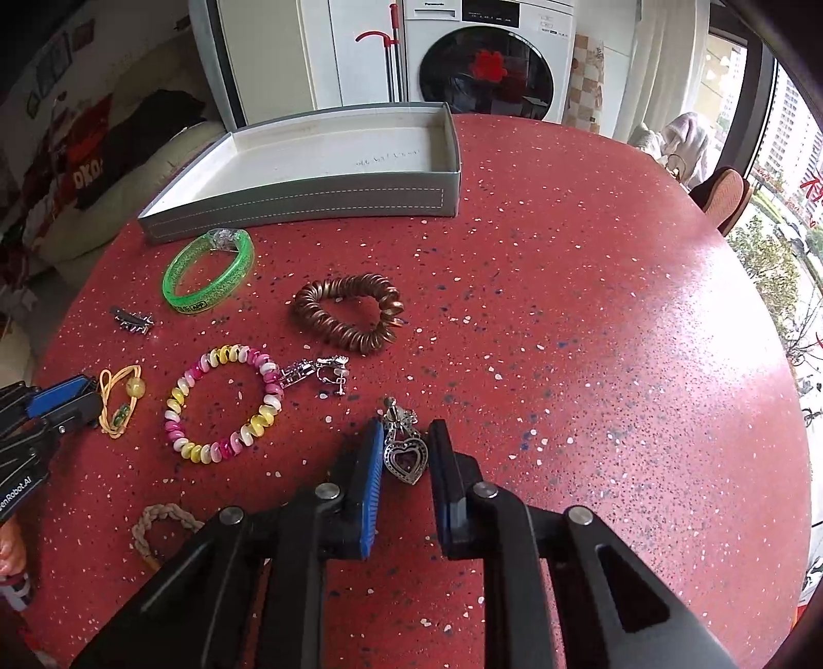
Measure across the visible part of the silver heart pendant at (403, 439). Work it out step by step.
Physical span: about 3.3 cm
Opposite edges: (399, 405), (410, 484)
Span in the image = sqrt((410 - 399)^2 + (484 - 405)^2) = 80 px
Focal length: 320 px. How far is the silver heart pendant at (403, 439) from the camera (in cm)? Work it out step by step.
Depth = focal length * physical span / span in the image = 320 * 3.3 / 80 = 13.2 cm
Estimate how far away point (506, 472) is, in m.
0.119
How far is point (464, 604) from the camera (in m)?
0.091
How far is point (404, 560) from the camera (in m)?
0.103
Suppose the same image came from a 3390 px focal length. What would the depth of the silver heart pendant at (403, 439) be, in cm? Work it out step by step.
Depth = focal length * physical span / span in the image = 3390 * 3.3 / 80 = 139.8 cm
